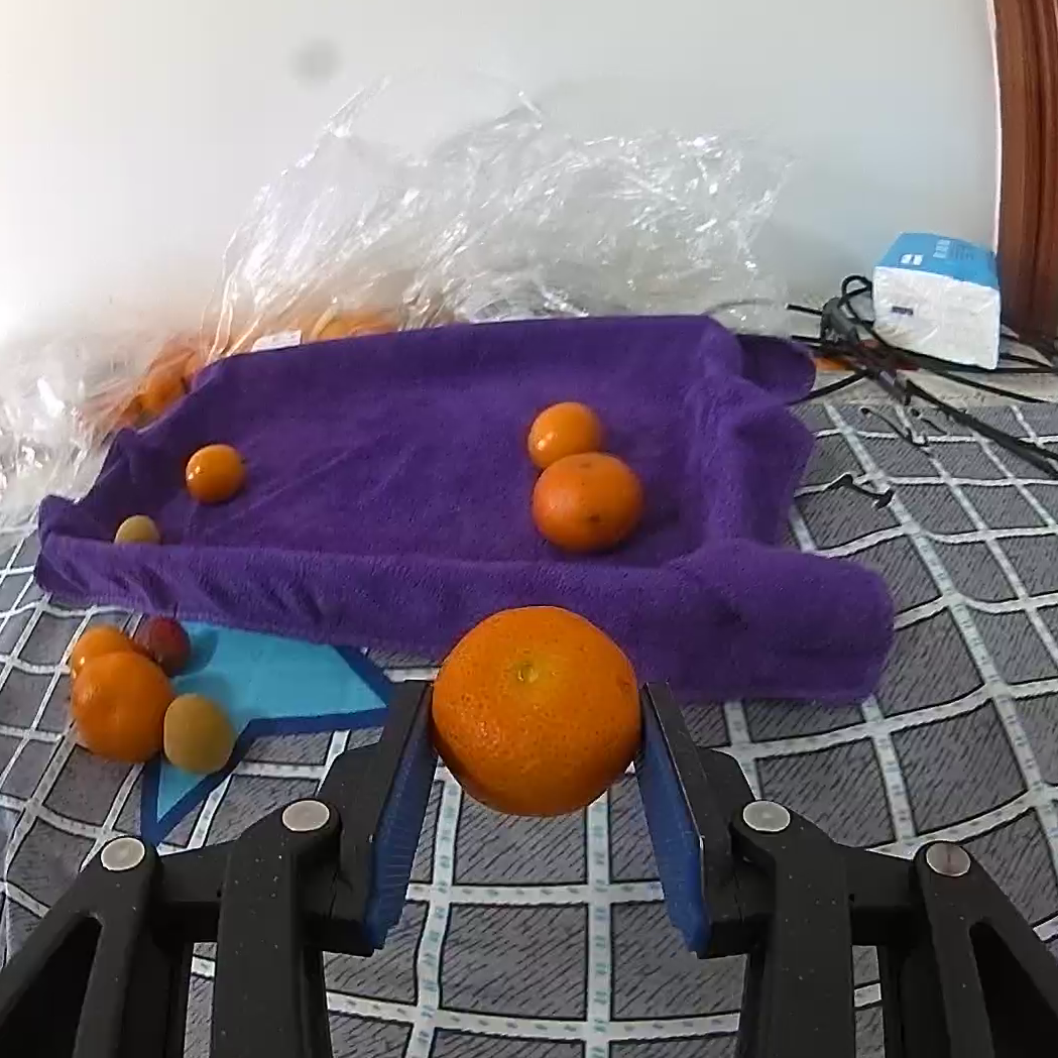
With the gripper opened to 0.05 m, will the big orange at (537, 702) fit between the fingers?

yes

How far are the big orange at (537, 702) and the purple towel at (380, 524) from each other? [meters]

roughly 0.187 m

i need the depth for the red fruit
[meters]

roughly 0.218 m

